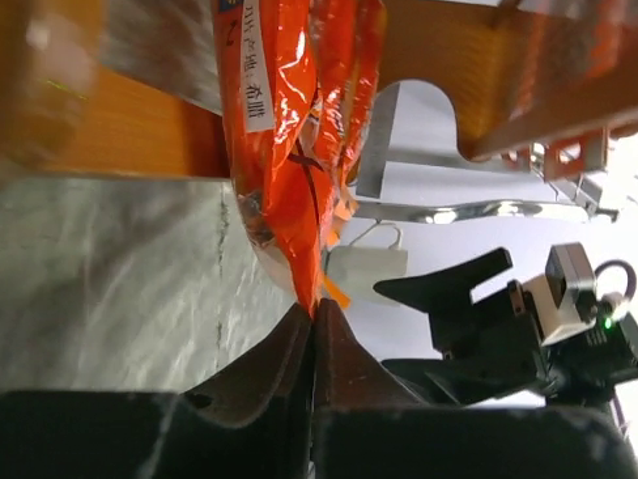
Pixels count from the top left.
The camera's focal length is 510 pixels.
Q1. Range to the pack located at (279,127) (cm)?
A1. The depth is 12.5cm.

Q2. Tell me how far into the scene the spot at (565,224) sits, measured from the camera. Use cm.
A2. About 87.5cm from the camera.

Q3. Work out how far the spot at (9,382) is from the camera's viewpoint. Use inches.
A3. The depth is 4.5in.

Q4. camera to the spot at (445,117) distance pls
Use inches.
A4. Its depth is about 33.3in.

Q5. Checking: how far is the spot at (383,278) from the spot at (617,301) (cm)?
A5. They're about 35.3cm apart.

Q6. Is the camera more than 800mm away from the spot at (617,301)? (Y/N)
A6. N

